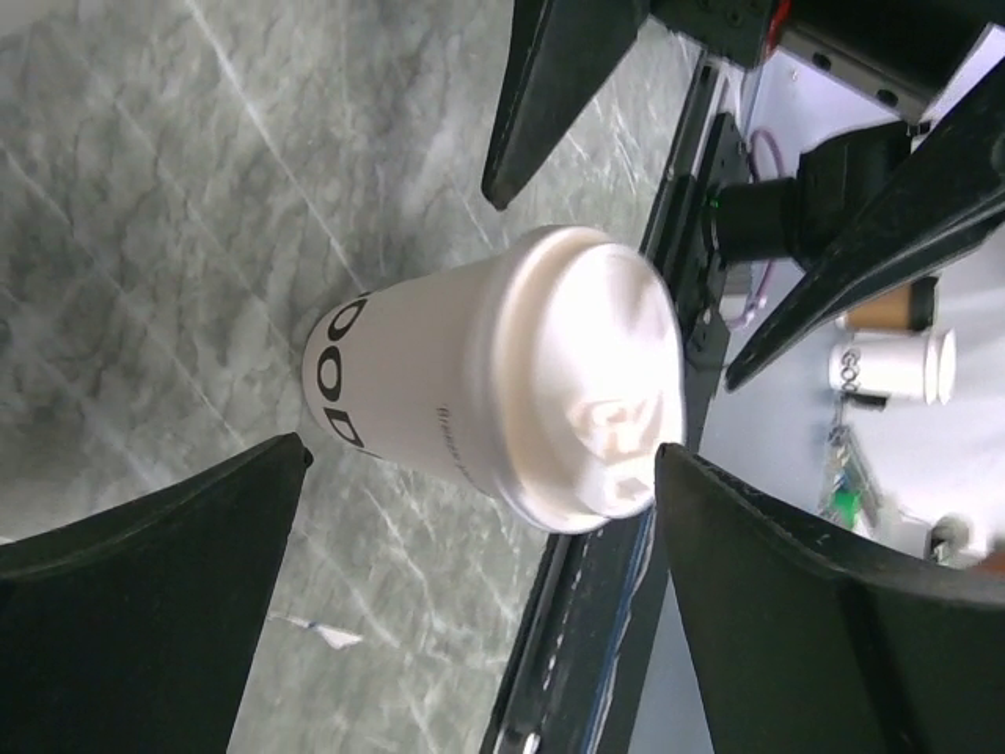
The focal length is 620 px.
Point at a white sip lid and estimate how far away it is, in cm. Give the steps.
Location: (605, 365)
Edges: (602, 245), (611, 517)
Span in the image = sqrt((611 - 602)^2 + (517 - 245)^2) = 272 px
Actual span ≈ 7.4 cm
Distance = focal length * actual span / span in the image = 620 * 7.4 / 272 = 16.9 cm
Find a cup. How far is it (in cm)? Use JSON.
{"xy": [518, 376], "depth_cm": 15.2}
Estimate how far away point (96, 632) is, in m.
0.075
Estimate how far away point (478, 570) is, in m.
0.308
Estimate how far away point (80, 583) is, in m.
0.073
